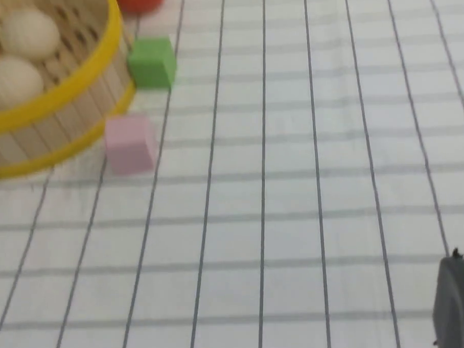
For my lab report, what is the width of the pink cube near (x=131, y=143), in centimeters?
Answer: about 4.4 cm
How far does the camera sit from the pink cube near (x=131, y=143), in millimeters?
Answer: about 388 mm
